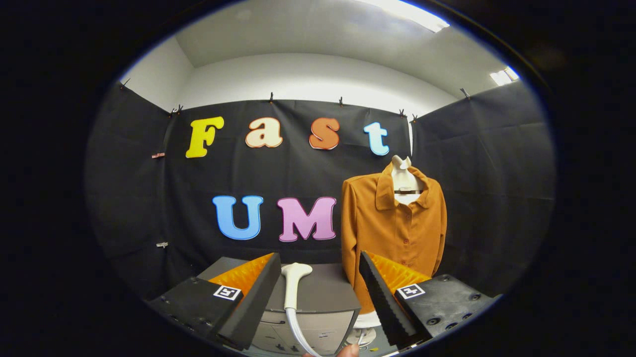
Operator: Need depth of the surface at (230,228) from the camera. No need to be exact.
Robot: 85 cm or so.
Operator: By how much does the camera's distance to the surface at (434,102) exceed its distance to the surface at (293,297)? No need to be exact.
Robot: 101 cm farther.
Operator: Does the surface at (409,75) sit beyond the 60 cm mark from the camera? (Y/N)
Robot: Y.
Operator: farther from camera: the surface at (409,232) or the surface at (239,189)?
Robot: The surface at (239,189) is deeper.
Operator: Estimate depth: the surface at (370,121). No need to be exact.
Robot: Roughly 111 cm from the viewpoint.
